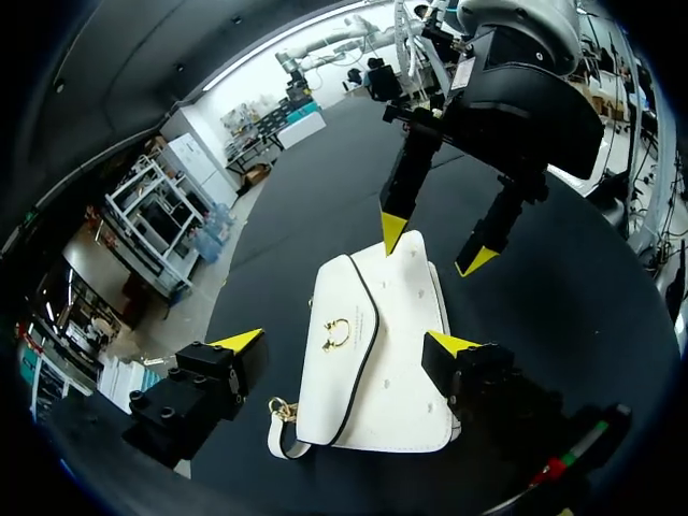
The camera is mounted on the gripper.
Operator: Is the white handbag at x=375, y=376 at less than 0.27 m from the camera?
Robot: yes
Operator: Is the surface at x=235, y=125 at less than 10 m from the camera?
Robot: yes
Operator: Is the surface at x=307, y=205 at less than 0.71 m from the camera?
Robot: yes
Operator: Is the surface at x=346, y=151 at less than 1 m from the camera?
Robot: yes
